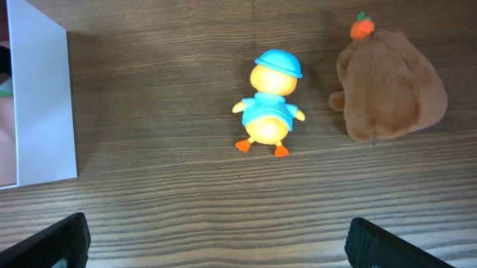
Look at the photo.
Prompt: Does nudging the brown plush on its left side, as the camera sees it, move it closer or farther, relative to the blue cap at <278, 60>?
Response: farther

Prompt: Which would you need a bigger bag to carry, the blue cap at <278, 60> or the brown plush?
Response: the brown plush

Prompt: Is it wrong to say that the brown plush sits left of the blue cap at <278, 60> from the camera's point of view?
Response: yes

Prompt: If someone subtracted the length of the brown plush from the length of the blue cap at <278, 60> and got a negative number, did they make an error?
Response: no

